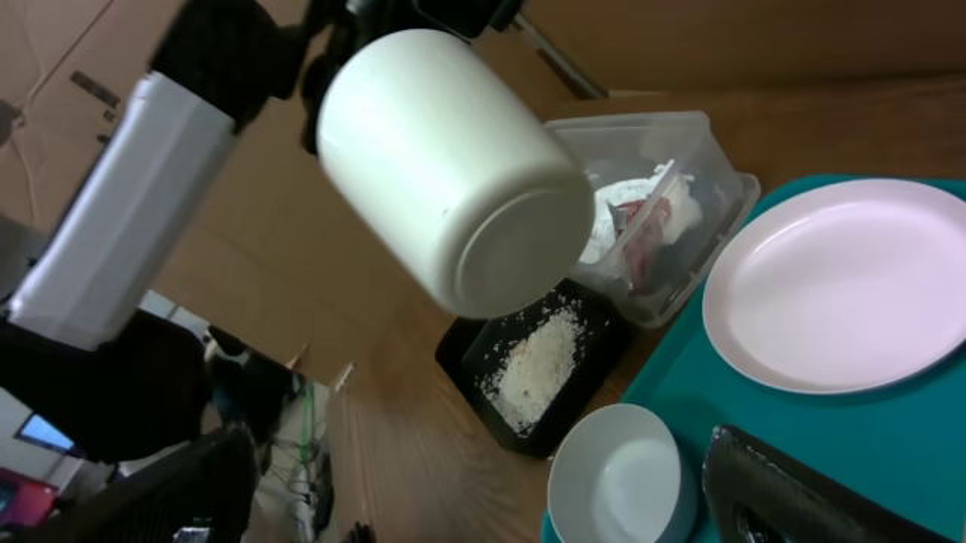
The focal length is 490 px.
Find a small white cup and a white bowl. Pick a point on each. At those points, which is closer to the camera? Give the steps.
Small white cup: at (447, 166), depth ~ 13.4 cm
White bowl: at (622, 500), depth ~ 39.8 cm
Comparison: 13.4 < 39.8
Closer: small white cup
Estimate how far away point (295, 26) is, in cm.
28.8
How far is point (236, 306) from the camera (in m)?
0.95
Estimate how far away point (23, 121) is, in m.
0.76
